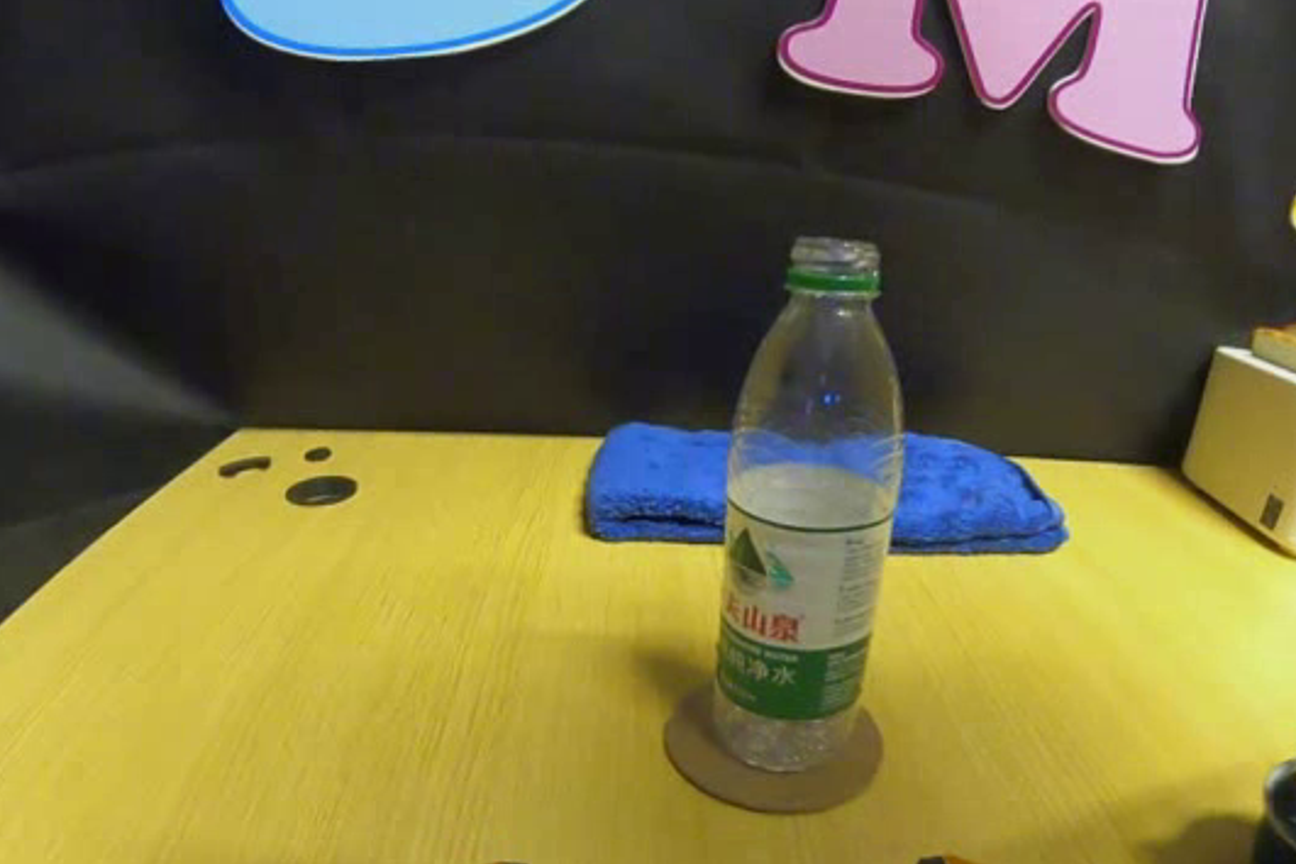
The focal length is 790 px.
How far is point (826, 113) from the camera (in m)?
0.477
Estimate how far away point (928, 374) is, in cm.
62.3
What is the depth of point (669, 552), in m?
0.478
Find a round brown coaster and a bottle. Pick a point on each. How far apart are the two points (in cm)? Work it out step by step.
Round brown coaster: at (765, 792), depth ≈ 29.4 cm
Bottle: at (818, 401), depth ≈ 23.3 cm
Offset in the image plane ≈ 16.1 cm
Depth offset = 29.4 - 23.3 = 6.1 cm
Total distance = √(offset in the image plane² + depth offset²) = √(16.1² + 6.1²) = 17.2 cm
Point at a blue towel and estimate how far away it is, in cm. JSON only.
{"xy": [657, 479], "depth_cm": 51.5}
